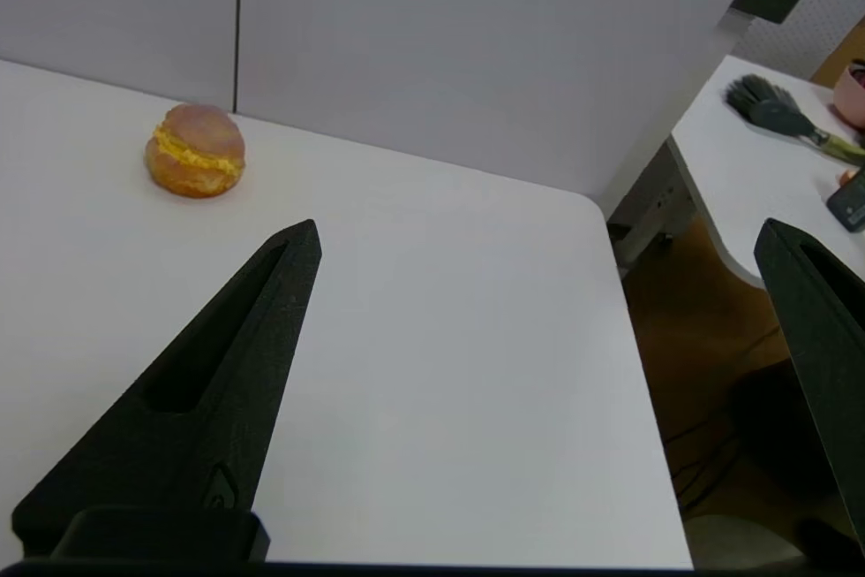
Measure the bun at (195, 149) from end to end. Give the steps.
Real span ≈ 7.4 cm
Opposite edges: (195, 104), (195, 197)
Span in pixels = 197 - 104 = 93 px
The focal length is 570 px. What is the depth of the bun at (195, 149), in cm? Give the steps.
Depth = focal length · real span / span in pixels = 570 · 7.4 / 93 = 45.4 cm
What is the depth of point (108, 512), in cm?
5.6
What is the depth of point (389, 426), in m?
0.411
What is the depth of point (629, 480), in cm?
45.1
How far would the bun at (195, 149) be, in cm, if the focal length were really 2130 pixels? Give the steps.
Depth = focal length · real span / span in pixels = 2130 · 7.4 / 93 = 169.5 cm
